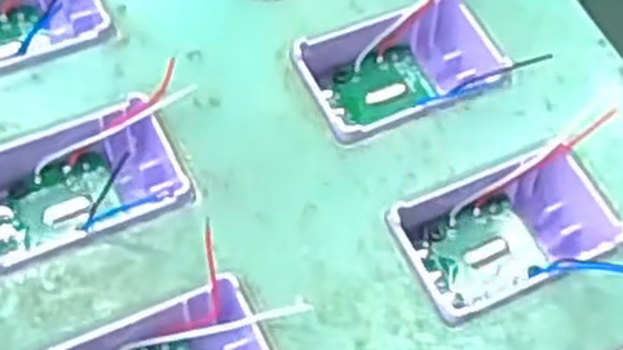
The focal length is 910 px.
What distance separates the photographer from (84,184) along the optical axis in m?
0.139

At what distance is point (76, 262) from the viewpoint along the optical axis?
0.124 meters

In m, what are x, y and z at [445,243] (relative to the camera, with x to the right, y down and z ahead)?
(0.021, 0.011, 0.140)

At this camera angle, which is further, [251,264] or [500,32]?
[500,32]

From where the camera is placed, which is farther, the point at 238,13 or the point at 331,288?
the point at 238,13

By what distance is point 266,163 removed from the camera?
0.443 ft

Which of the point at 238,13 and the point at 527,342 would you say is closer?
the point at 527,342

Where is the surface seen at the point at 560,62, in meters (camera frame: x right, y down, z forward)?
(0.041, -0.018, 0.149)

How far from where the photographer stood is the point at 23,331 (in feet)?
0.389

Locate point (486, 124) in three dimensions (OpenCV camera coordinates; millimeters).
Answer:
(27, -8, 142)

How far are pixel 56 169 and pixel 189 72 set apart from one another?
0.083 feet

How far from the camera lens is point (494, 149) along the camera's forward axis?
140 millimetres

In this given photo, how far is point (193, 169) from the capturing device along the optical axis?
0.438ft

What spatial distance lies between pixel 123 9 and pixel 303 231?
1.90 inches

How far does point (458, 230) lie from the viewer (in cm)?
14.1

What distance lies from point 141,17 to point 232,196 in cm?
3.6

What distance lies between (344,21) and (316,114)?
0.019m

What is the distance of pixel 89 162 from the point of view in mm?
141

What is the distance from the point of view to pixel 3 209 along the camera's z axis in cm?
13.6

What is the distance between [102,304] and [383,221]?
0.041 metres
